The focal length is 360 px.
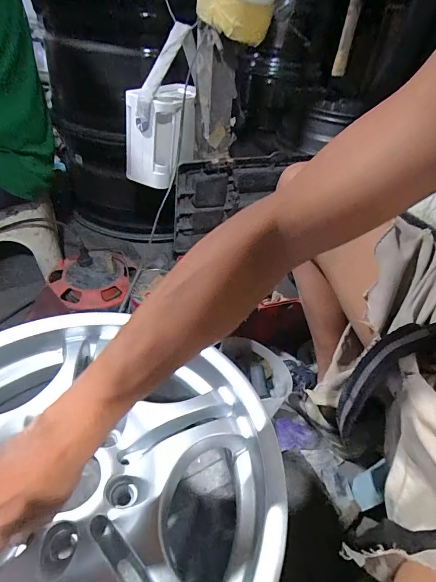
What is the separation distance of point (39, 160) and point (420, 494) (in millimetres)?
778

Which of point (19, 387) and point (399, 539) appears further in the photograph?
point (19, 387)

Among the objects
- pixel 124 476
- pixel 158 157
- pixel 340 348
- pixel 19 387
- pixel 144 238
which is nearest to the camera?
pixel 124 476

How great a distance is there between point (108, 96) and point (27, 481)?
2.626ft

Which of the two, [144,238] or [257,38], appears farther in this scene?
[144,238]

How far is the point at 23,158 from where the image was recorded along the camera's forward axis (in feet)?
2.14

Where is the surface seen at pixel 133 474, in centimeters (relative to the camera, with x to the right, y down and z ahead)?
(-9.6, 20.8, 40.5)

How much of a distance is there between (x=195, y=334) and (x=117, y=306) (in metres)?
0.49

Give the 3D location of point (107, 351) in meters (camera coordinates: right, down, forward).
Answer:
(-0.092, 0.050, 0.297)

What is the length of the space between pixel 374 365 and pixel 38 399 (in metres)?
0.41

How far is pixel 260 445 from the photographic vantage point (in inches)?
16.67

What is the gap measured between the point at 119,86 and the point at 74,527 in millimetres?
821

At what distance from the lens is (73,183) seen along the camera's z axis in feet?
3.17

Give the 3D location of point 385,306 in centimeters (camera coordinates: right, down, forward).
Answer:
(20.7, 1.9, 44.3)

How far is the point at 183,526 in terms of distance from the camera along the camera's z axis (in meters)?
0.52

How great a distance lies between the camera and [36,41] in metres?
1.15

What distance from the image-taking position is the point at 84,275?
0.77 m

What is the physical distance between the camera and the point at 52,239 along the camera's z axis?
0.82 m

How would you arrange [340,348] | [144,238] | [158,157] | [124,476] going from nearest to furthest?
[124,476], [340,348], [158,157], [144,238]

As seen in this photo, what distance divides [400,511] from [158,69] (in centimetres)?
68.0

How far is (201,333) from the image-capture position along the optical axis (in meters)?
0.30

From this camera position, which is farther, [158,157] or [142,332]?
[158,157]

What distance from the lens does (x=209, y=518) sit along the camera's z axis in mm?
529
